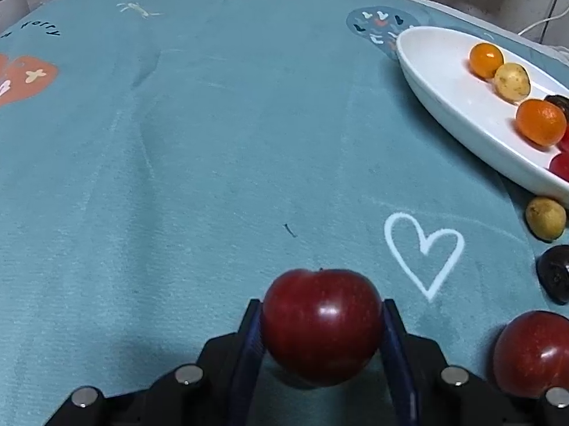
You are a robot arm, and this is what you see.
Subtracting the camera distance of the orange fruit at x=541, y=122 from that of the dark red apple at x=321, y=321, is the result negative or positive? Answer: negative
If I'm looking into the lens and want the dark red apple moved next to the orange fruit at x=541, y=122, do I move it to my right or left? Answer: left
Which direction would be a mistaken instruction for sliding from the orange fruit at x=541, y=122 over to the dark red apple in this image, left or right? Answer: right
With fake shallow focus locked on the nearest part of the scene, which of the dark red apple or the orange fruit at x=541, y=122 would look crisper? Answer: the dark red apple
